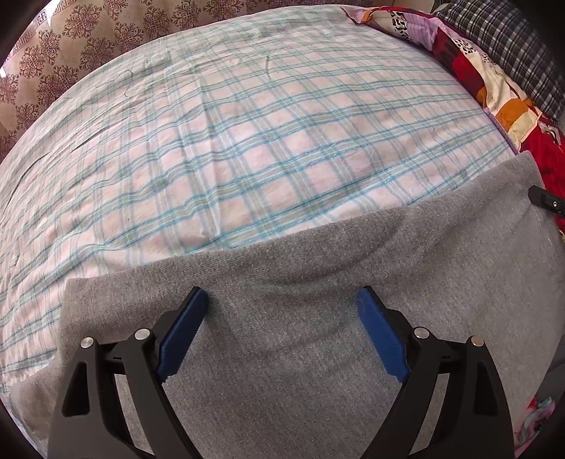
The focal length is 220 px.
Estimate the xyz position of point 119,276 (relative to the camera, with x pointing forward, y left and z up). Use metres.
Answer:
(0.108, 0.102, -0.028)

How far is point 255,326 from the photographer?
0.104 metres

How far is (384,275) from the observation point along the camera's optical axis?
0.357ft

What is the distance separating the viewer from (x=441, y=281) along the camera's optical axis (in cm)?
11.2

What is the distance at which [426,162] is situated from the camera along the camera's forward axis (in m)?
0.155

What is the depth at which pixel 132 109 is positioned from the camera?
184mm

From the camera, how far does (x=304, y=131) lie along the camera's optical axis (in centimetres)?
16.0

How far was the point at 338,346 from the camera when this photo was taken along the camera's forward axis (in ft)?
0.340

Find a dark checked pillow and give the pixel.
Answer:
(501, 46)

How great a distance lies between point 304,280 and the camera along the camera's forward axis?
107mm

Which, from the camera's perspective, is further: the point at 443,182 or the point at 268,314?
the point at 443,182

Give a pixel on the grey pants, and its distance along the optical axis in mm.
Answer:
(304, 318), 104 mm

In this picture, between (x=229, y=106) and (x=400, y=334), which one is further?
(x=229, y=106)

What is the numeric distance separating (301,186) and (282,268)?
63 millimetres

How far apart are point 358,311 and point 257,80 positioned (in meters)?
0.228

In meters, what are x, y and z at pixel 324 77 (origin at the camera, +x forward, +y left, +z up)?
(0.190, -0.049, 0.169)

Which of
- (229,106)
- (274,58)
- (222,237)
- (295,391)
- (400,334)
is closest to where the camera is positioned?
(400,334)

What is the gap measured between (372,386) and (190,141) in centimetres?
22.1

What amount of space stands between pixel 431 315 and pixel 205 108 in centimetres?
24.9
